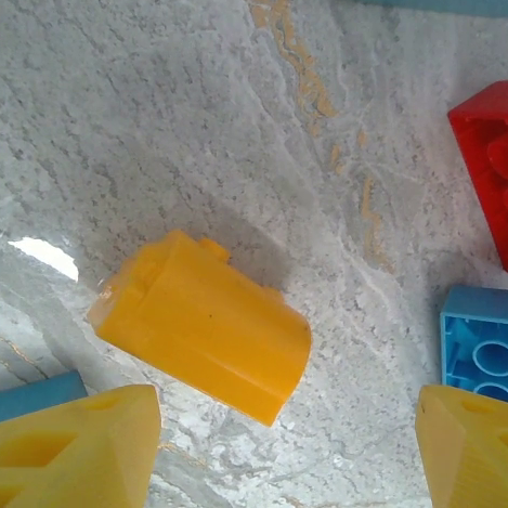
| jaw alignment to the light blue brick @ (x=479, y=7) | right by 5.0 cm and up by 8.1 cm |
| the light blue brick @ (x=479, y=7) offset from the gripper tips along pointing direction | 6.0 cm |
